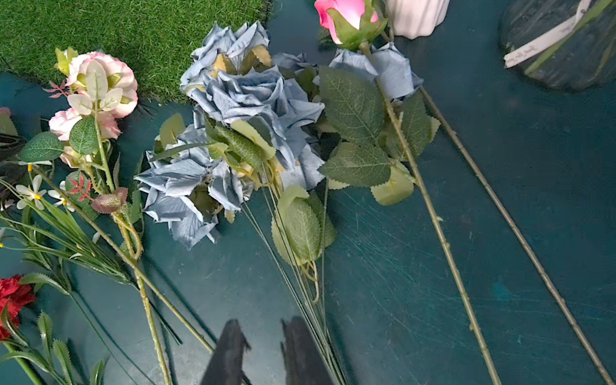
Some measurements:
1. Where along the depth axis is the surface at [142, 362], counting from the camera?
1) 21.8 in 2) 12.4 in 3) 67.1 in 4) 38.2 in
2
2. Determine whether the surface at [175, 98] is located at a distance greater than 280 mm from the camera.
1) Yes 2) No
1
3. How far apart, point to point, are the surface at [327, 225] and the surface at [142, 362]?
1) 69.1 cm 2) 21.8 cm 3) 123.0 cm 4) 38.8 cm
2
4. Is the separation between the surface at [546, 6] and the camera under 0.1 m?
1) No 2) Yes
1
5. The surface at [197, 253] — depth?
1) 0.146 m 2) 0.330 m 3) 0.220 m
2
